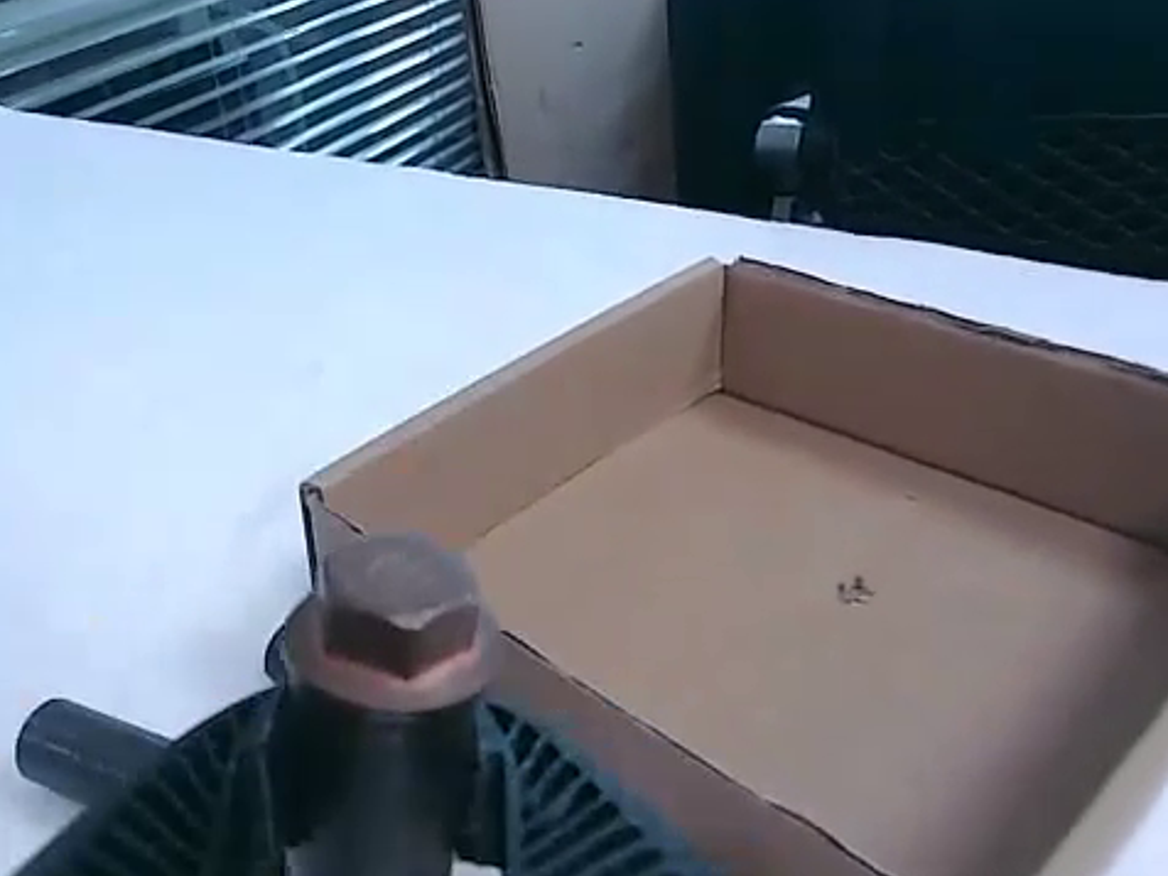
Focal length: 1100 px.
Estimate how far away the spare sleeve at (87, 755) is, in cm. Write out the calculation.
Real size ≈ 1.7 cm
Edge pixels: (71, 800), (103, 715)
Size in the image = √((103 − 71)² + (800 − 715)²) = 91 px
Depth = focal length × real size / size in the image = 1100 × 1.7 / 91 = 20.5 cm
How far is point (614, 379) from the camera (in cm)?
29.2
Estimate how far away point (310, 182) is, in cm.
50.6
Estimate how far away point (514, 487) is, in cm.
28.2
